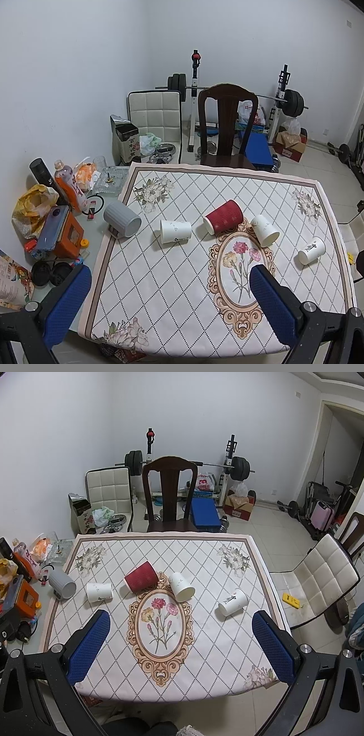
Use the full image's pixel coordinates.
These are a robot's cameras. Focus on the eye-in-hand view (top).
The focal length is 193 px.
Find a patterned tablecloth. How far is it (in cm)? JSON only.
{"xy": [168, 288], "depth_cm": 50.1}
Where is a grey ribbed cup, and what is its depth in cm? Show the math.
Location: (122, 219)
Edges: (104, 210), (136, 233)
Apparent size = √((136 - 104)² + (233 - 210)²) = 39 px
True size ≈ 12.3 cm
Distance = focal length × true size / apparent size = 193 × 12.3 / 39 = 60.9 cm
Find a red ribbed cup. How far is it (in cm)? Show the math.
Location: (224, 217)
Edges: (207, 230), (240, 209)
Apparent size = √((240 - 207)² + (230 - 209)²) = 39 px
True size ≈ 12.0 cm
Distance = focal length × true size / apparent size = 193 × 12.0 / 39 = 59.4 cm
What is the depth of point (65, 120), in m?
0.67
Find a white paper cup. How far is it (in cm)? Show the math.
Location: (175, 232)
Edges: (159, 232), (191, 230)
Apparent size = √((191 - 159)² + (232 - 230)²) = 32 px
True size ≈ 9.5 cm
Distance = focal length × true size / apparent size = 193 × 9.5 / 32 = 57.3 cm
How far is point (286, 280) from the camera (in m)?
0.48
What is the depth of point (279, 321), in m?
0.07
